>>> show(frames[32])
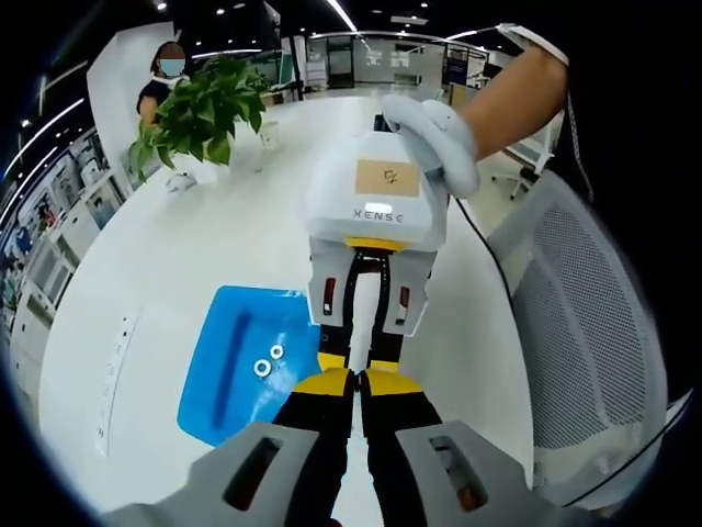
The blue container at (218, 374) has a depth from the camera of 0.201 metres.
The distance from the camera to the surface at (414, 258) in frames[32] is 0.150 metres.
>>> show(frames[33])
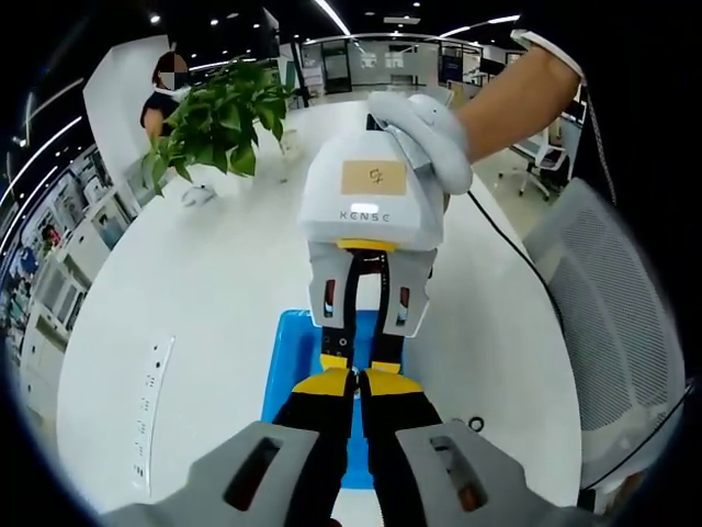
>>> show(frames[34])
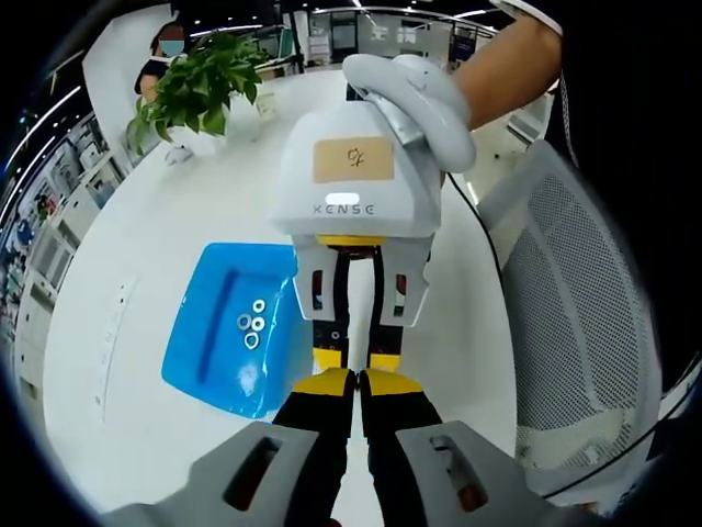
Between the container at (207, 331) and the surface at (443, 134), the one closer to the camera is the surface at (443, 134).
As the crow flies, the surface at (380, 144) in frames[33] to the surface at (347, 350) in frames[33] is 0.135 metres.
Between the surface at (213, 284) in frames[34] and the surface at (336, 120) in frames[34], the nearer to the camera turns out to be the surface at (336, 120) in frames[34].
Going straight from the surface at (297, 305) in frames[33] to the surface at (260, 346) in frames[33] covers 0.074 metres.
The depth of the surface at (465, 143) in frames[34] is 0.064 metres.
